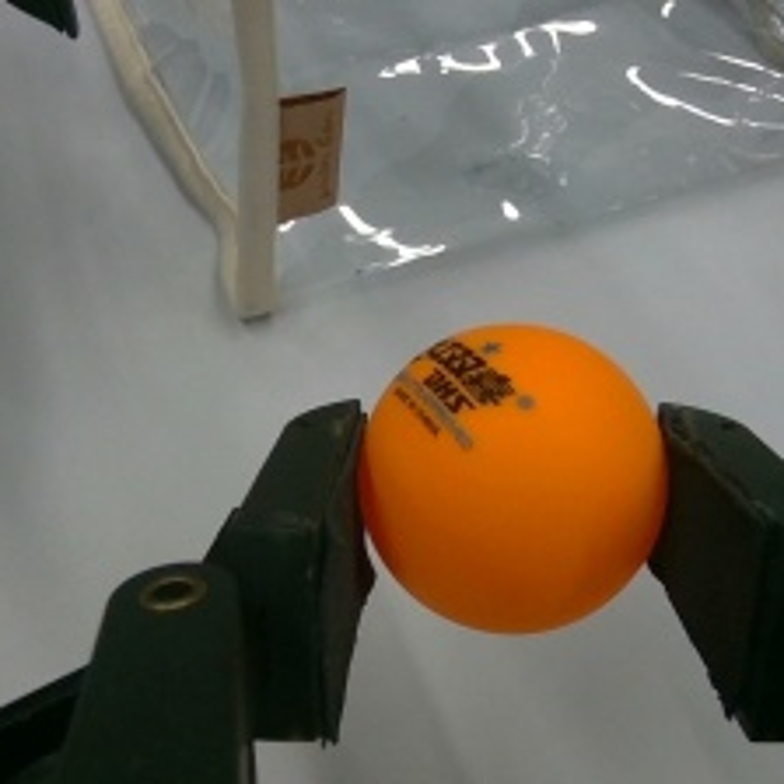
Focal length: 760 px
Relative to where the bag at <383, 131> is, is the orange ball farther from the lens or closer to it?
Closer

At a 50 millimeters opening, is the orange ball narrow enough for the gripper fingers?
Yes

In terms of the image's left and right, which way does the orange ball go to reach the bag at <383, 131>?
Left

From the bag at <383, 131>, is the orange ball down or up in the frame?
Down

